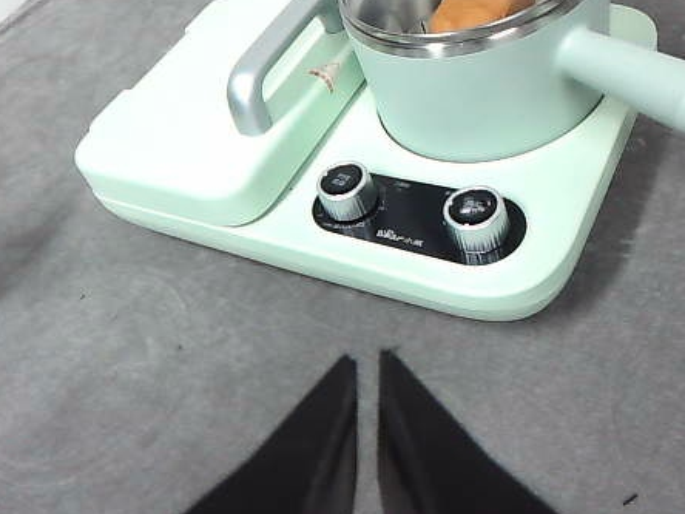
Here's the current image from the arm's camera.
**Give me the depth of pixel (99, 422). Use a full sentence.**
Pixel (99, 422) sits 453 mm from the camera.

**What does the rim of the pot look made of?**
The rim looks like it's made of shiny metal.

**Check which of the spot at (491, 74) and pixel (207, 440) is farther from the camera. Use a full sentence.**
In this photo, of the spot at (491, 74) and pixel (207, 440), the more distant one is pixel (207, 440).

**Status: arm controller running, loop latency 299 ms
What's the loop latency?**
299 ms

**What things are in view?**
A mint green appliance with two knobs and a hinged-looking cover, a pot with something orange inside, and dark gripper fingers on a grey surface.

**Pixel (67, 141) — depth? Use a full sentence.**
The range from the camera to pixel (67, 141) is 680 mm.

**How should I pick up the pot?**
Grip its long side handle and keep it level.

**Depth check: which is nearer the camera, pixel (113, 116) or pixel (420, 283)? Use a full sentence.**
In this photo, of pixel (113, 116) and pixel (420, 283), the one closer to the camera is pixel (420, 283).

